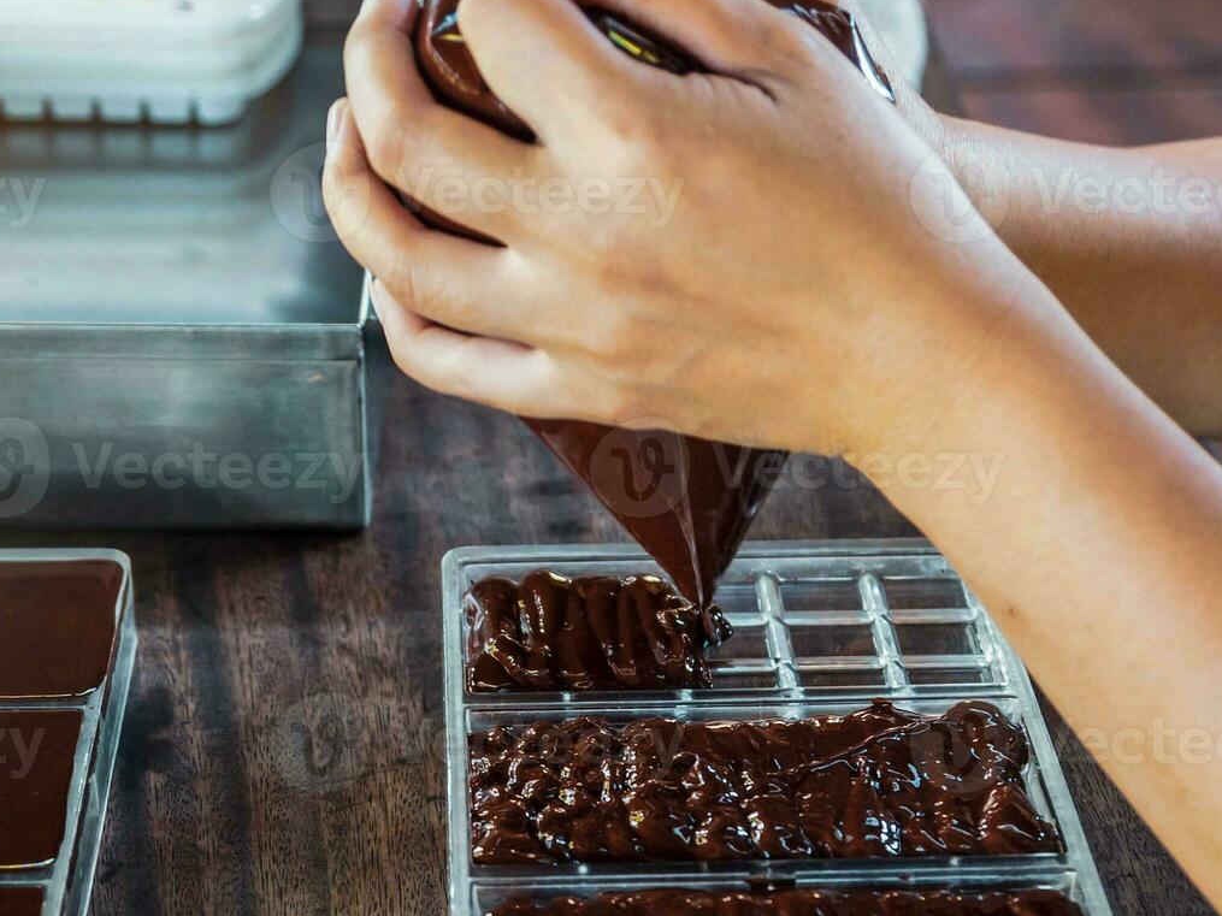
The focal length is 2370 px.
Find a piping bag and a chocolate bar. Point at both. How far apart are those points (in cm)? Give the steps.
Piping bag: at (630, 458), depth: about 60.4 cm
Chocolate bar: at (755, 790), depth: about 65.1 cm
Difference in the image plane: about 9.7 cm
Depth difference = 65.1 - 60.4 = 4.7 cm
Distance = sqrt(difference in the image plane^2 + depth difference^2) = sqrt(9.7^2 + 4.7^2) = 10.8 cm
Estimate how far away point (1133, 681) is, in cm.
54.9
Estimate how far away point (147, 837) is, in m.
0.643
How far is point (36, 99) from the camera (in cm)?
84.4
